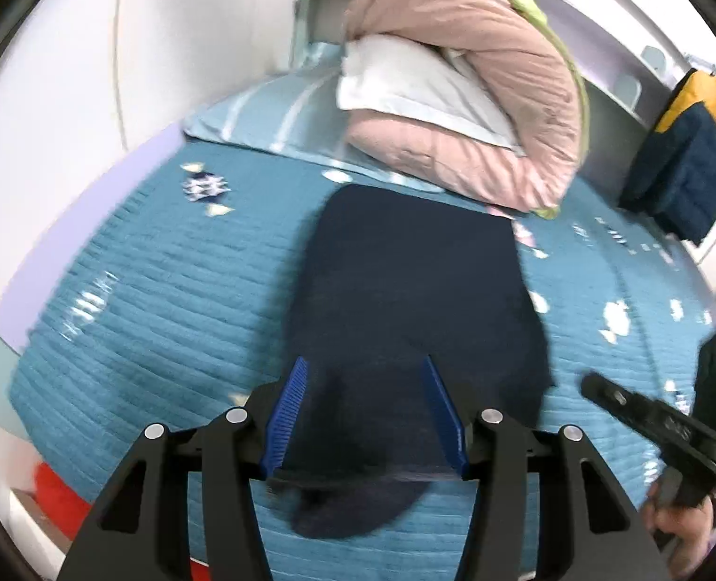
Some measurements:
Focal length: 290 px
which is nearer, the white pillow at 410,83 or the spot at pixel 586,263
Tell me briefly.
The white pillow at 410,83 is nearer.
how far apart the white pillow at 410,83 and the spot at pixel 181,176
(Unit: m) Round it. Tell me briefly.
It's about 0.39 metres.
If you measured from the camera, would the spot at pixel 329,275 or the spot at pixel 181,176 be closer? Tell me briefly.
It looks like the spot at pixel 329,275 is nearer.
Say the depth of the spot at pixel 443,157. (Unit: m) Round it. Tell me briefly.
About 0.42 metres.
